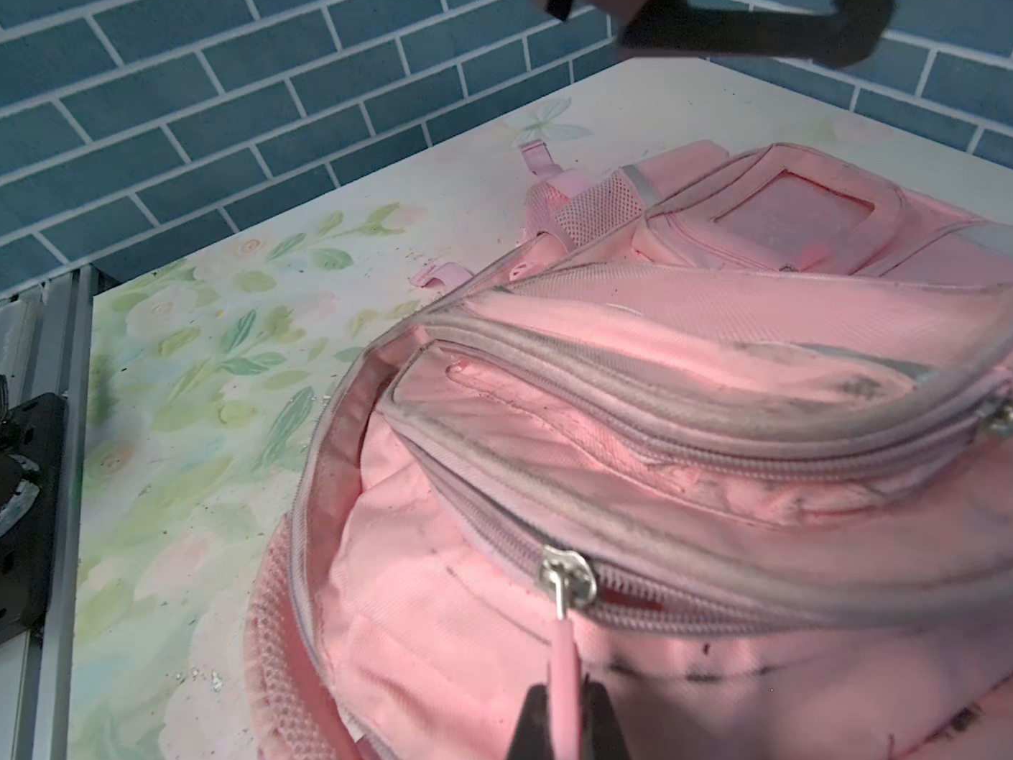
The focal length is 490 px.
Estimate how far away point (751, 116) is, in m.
0.501
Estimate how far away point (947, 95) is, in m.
0.432
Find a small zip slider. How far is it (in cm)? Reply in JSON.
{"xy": [565, 577], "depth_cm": 11.4}
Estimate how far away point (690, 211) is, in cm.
32.6
